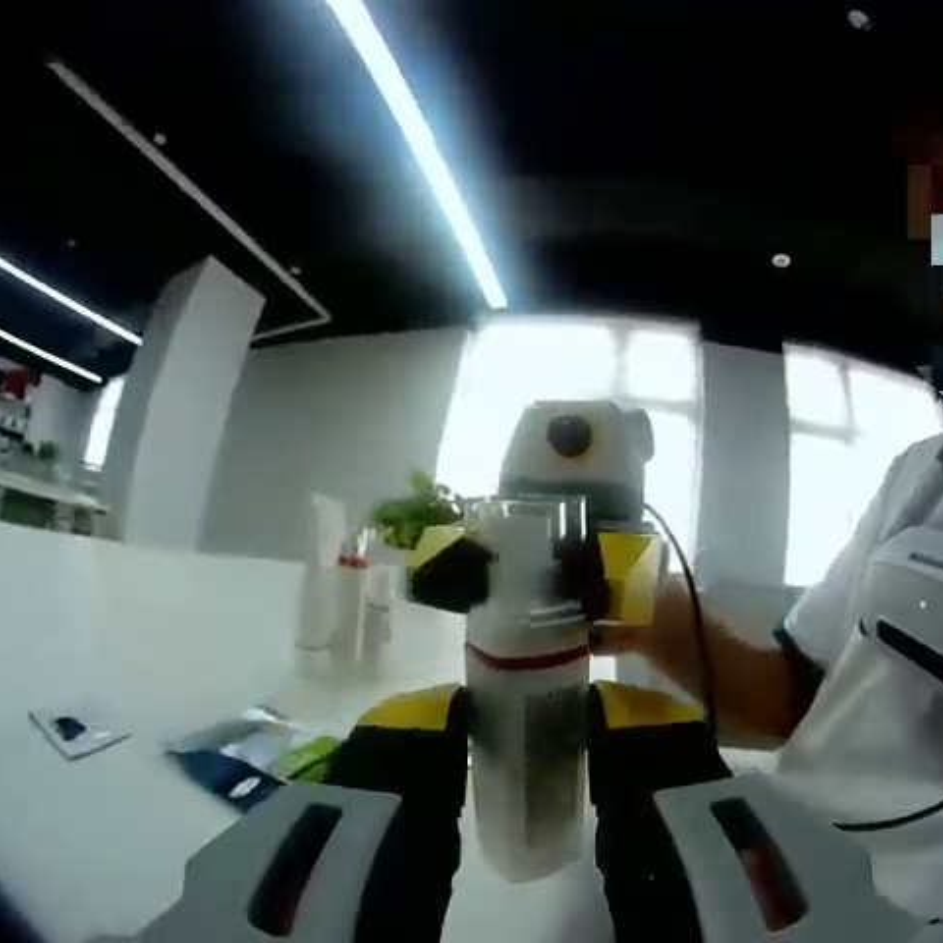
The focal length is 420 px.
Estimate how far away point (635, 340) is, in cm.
280.9
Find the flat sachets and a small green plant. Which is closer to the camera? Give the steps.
Flat sachets: pixel (252, 751), depth ≈ 18.8 cm
Small green plant: pixel (413, 513), depth ≈ 120.3 cm
Depths: 18.8 < 120.3
Answer: flat sachets
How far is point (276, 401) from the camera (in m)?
3.098
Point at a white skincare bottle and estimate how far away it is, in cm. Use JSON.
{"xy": [529, 757], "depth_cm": 9.3}
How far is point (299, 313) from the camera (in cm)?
305.3
